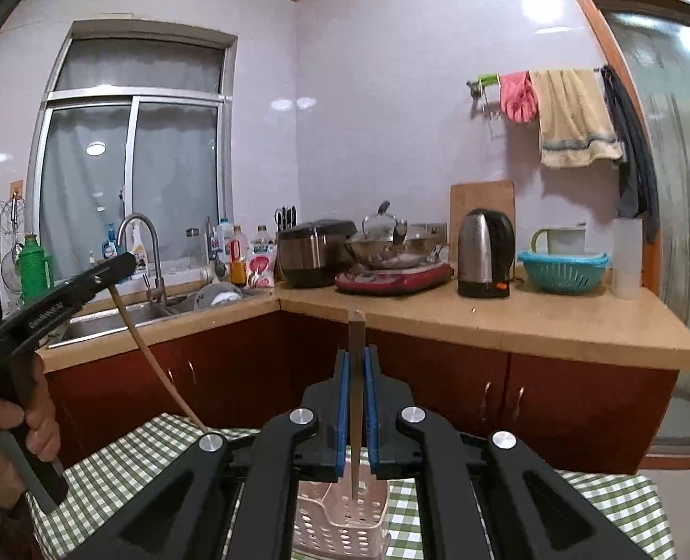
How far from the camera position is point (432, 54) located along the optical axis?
966 millimetres

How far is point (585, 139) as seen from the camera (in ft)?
1.979

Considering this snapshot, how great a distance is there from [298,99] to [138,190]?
1.103 metres

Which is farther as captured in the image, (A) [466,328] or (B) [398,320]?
(B) [398,320]

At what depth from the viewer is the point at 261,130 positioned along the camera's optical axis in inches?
58.42

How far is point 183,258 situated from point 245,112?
0.876 m

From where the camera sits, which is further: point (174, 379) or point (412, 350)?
point (174, 379)

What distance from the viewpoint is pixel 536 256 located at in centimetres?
65.5

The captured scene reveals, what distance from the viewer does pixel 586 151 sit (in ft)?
2.018

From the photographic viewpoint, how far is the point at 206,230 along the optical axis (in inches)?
49.46

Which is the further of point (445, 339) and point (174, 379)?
point (174, 379)

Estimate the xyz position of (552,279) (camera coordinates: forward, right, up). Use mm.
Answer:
(642, 552, 5)

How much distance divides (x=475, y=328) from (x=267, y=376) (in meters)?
0.702

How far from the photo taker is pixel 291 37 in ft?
4.996

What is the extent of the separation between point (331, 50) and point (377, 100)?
0.559 meters

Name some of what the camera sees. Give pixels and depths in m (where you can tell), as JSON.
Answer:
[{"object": "basket", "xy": [346, 533], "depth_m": 0.216}, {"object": "green checked cloth", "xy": [115, 458]}, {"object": "kitchen counter", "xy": [498, 316], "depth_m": 0.548}]

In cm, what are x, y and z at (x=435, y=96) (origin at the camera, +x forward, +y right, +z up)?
(101.7, 37.1, 77.6)

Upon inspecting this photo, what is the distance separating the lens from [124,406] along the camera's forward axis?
1.883 feet
